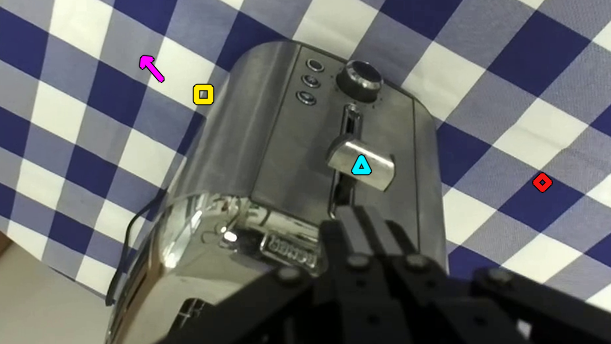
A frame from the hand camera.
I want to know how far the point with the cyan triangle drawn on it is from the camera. Approximately 219 mm.
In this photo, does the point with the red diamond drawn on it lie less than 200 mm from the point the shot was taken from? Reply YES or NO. NO.
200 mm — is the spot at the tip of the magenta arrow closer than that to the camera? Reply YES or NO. NO.
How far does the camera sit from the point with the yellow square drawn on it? It's 364 mm away.
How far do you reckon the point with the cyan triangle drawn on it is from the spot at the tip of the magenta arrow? Approximately 214 mm.
